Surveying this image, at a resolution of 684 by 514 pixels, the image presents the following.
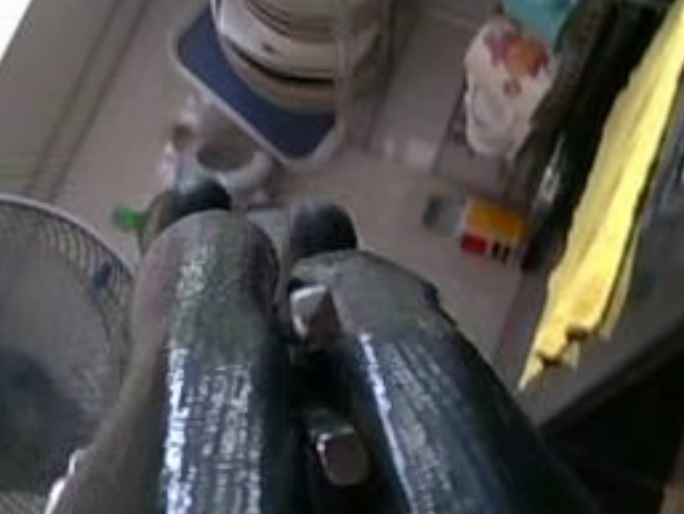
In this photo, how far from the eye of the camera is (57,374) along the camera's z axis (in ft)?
2.61

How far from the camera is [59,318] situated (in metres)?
0.80

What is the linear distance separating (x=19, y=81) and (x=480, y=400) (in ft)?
3.54

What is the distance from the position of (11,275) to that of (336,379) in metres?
0.77

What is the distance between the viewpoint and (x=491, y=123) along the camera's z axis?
94.9cm

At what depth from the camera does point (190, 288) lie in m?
0.08

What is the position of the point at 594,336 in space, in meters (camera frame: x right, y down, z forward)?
(0.118, 0.037, 0.514)

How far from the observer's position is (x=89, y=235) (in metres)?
0.80

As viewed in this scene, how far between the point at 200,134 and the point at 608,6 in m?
0.57

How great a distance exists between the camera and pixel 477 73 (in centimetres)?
94.1

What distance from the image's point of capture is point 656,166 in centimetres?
52.3

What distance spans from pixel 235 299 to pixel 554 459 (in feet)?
0.08

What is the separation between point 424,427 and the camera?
0.218 ft

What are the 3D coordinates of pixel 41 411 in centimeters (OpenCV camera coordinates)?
(-22.6, 11.6, 78.9)

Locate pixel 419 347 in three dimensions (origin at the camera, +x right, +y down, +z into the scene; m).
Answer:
(0.005, 0.006, 0.073)

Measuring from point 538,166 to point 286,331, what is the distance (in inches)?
35.14

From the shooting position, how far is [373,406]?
6.9 centimetres
